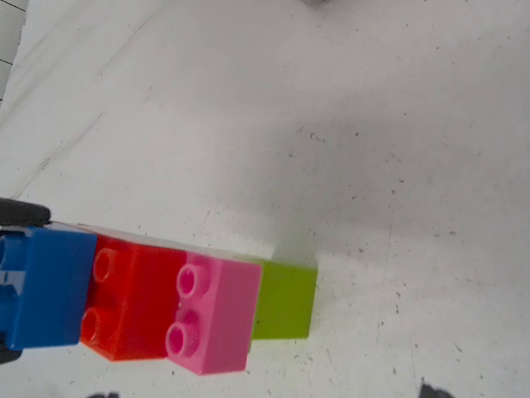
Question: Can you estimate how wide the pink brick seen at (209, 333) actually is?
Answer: about 2.5 centimeters

